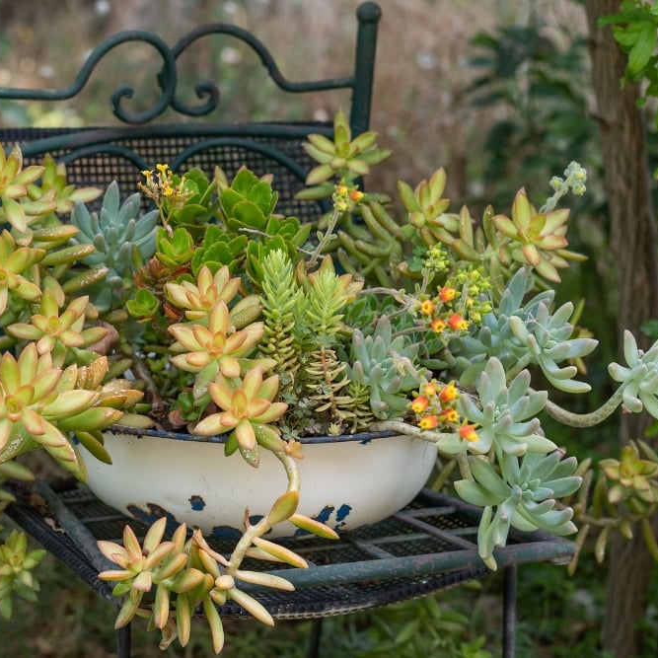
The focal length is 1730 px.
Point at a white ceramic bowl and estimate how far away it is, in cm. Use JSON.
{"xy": [240, 486], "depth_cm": 157.6}
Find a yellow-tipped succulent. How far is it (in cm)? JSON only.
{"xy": [246, 413], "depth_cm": 144.9}
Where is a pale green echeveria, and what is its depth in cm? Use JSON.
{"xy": [115, 244], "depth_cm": 167.1}
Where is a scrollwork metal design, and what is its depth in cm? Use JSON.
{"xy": [170, 77], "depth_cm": 206.8}
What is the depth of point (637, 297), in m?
2.170
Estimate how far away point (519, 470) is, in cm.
151.8
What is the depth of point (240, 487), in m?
1.576
